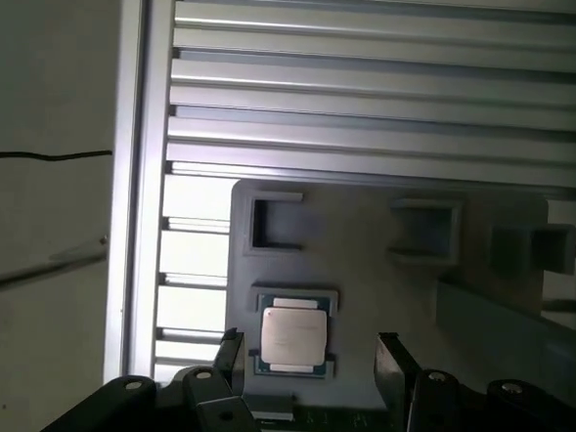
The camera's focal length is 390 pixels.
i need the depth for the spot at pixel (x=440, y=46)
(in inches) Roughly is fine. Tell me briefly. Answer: Approximately 11 inches.
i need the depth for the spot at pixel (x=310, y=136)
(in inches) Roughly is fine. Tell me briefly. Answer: Approximately 11 inches.
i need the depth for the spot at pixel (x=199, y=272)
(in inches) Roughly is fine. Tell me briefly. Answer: Approximately 11 inches.
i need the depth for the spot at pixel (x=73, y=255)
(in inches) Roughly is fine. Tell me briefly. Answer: Approximately 42 inches.
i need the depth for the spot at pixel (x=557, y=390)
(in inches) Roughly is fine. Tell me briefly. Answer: Approximately 5 inches.
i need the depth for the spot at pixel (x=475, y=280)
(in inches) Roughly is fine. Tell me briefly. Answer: Approximately 10 inches.
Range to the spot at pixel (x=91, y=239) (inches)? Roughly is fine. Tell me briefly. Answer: 42 inches, roughly.
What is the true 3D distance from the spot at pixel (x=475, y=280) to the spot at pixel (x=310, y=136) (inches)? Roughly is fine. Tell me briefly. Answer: Around 6 inches, point to point.
